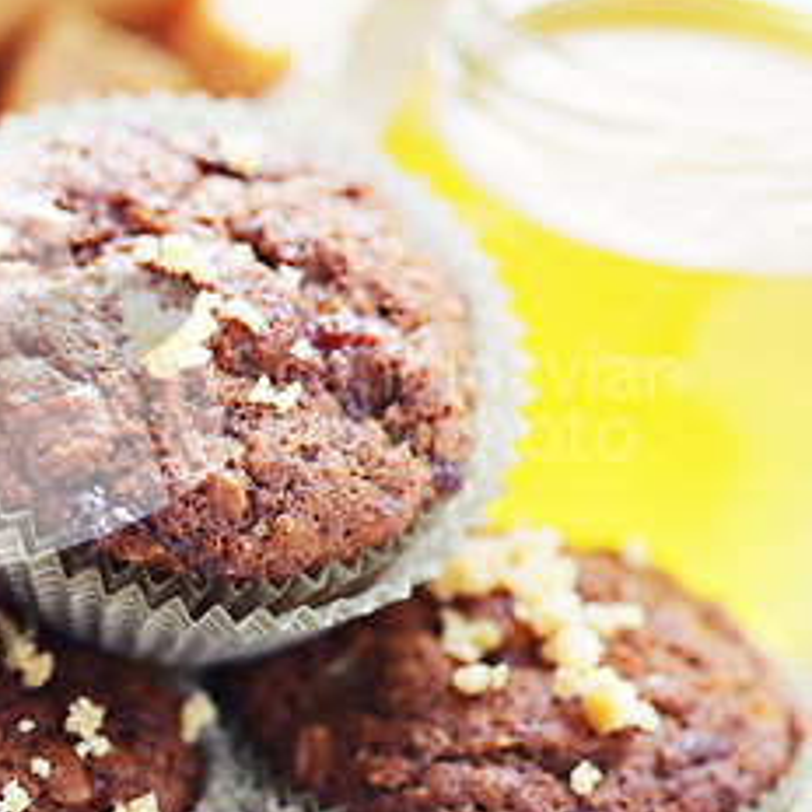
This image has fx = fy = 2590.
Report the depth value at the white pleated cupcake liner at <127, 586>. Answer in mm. 265 mm.
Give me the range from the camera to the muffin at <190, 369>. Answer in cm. 26.2 cm.
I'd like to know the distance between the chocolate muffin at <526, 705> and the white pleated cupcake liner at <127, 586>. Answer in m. 0.052 m.
